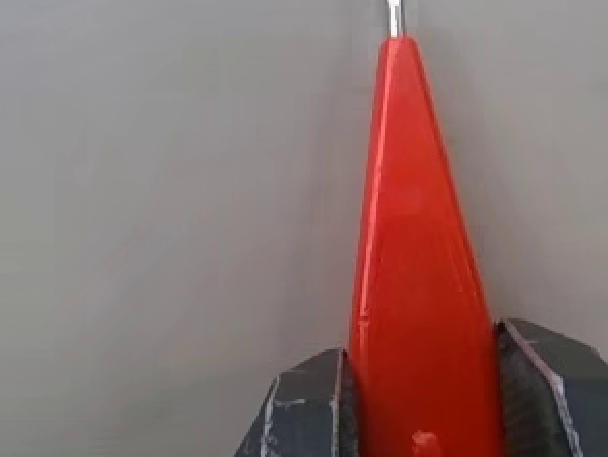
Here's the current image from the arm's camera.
**Okay, point (497, 317) versus point (42, 11): which one's closer to the camera? Tell me briefly.**
Going with point (497, 317).

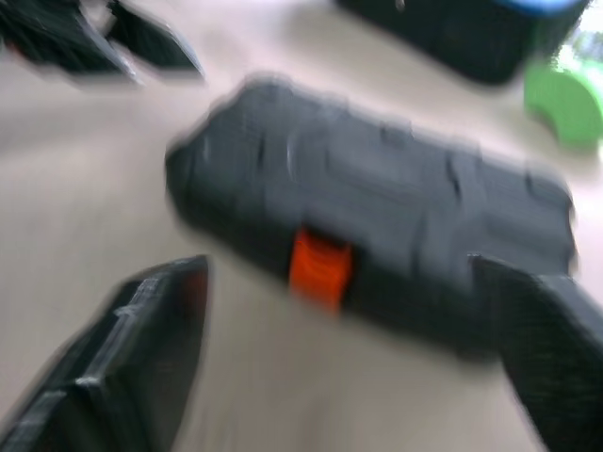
**Okay, point (596, 100) versus point (152, 44): which one's closer to the camera? Tell me briefly.**
Going with point (152, 44).

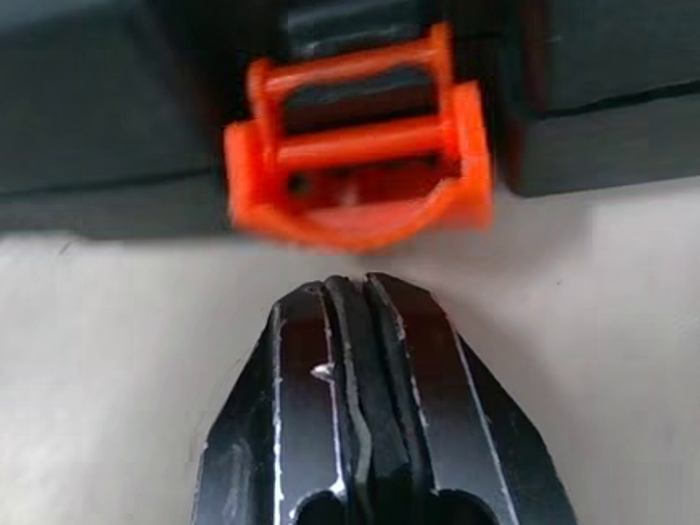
**Okay, point (45, 451) versus point (42, 28): which one's closer to the camera? Tell me briefly.**
Going with point (42, 28).

